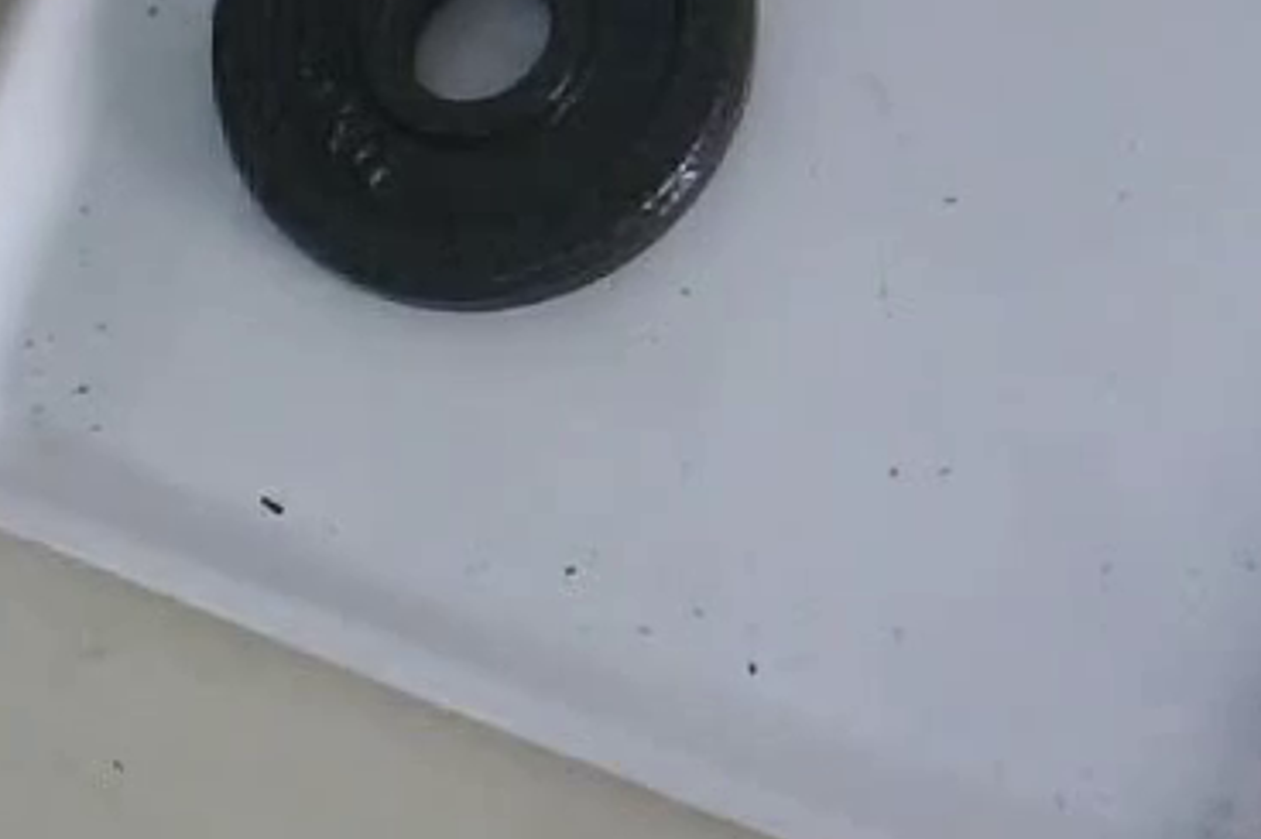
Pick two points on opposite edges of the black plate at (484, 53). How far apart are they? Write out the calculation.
Physical span ≈ 9.1 cm
Opposite edges: (217, 68), (748, 68)
Span in pixels = 748 − 217 = 531 px
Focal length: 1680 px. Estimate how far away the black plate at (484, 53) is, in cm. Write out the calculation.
Depth = focal length × physical span ÷ span in pixels = 1680 × 9.1 ÷ 531 = 28.8 cm
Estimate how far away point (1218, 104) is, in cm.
27.2
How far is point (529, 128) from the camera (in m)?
0.278
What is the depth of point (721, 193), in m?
0.285
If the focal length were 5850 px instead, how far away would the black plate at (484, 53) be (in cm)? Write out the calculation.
Depth = focal length × physical span ÷ span in pixels = 5850 × 9.1 ÷ 531 = 100.3 cm
